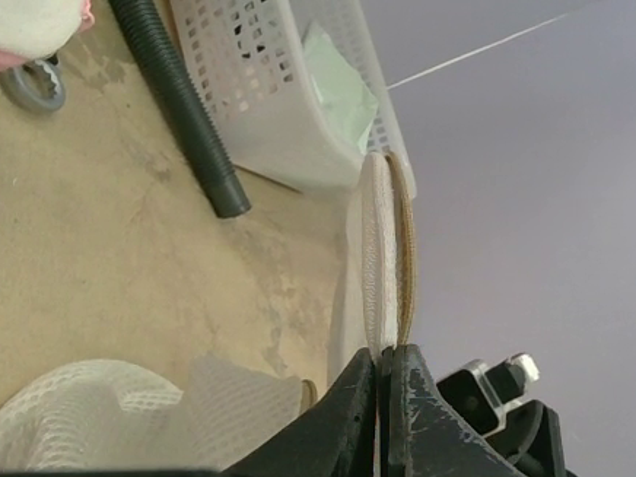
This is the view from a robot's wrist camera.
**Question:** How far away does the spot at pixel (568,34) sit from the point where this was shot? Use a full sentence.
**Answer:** From the lens, the spot at pixel (568,34) is about 87.3 cm away.

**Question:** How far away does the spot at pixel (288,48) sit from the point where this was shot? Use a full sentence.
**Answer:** From the lens, the spot at pixel (288,48) is about 41.7 cm away.

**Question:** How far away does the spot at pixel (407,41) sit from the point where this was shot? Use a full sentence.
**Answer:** From the lens, the spot at pixel (407,41) is about 89.0 cm away.

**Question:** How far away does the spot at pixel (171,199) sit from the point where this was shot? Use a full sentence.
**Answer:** From the lens, the spot at pixel (171,199) is about 42.2 cm away.

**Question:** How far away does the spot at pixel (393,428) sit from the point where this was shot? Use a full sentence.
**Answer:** From the lens, the spot at pixel (393,428) is about 9.6 cm away.

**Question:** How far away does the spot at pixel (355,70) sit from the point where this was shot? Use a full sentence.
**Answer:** From the lens, the spot at pixel (355,70) is about 64.1 cm away.

